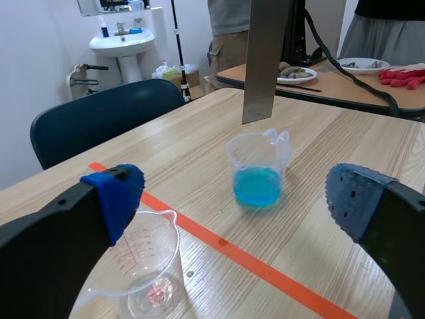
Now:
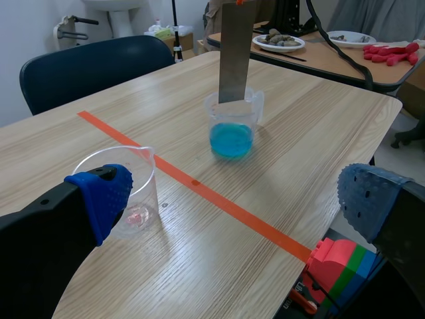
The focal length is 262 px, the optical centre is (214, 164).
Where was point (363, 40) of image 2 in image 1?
[376, 65]
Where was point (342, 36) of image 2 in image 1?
[353, 63]
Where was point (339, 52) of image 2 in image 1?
[354, 80]
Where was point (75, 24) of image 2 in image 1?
[86, 71]
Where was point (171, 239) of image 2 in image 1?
out of view
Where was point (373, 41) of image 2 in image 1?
[387, 65]
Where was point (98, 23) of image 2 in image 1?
[108, 69]
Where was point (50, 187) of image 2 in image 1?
hidden
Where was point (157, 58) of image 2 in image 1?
[168, 100]
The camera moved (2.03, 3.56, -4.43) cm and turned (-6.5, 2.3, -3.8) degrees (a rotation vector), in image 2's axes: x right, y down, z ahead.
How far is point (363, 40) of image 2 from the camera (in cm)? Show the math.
Same point in image 1: (376, 65)
Lens distortion: small
With the camera's turn undone = (376, 65) rotated by (6.5, -2.3, 3.8) degrees = (376, 44)
Disparity in x = 376 − 363 = 13 px
Pixels from centre = 376 − 214 = 162 px
Depth = (focal length × move right − pixels from centre × move ahead) / disparity = (262 × 2.03 − 162 × (-4.43)) / 13 = (531.86 − (-717.66)) / 13 = 1249.52 / 13 = 96.1 cm
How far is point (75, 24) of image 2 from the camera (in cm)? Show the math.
Same point in image 1: (86, 71)
Lens distortion: small
With the camera's turn undone = (86, 71) rotated by (6.5, -2.3, 3.8) degrees = (74, 24)
Disparity in x = 74 − 75 = -1 px, too small to triangulate
Depth ≈ 217.0 cm
